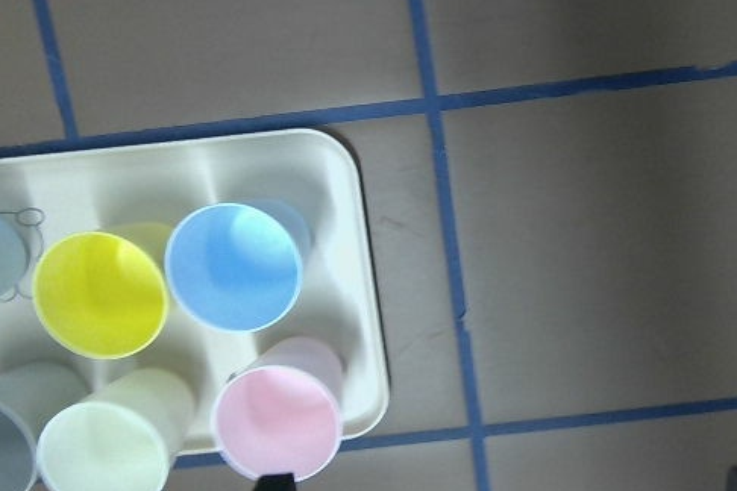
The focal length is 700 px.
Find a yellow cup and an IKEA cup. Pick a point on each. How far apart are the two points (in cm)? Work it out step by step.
Yellow cup: pixel (100, 282), depth ≈ 43.8 cm
IKEA cup: pixel (275, 420), depth ≈ 43.4 cm
Gap in the image plane ≈ 13.9 cm
Depth gap = 43.8 - 43.4 = 0.4 cm
Distance = √(gap in the image plane² + depth gap²) = √(13.9² + 0.4²) = 13.9 cm
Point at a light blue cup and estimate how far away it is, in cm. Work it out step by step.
Pixel: (234, 253)
Edge pixels: (238, 203), (238, 331)
Apparent size = 331 - 203 = 128 px
Real size ≈ 7.8 cm
Depth = focal length × real size / apparent size = 700 × 7.8 / 128 = 42.7 cm
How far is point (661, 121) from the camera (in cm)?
45.7
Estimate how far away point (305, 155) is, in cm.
44.5
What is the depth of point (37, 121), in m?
0.438
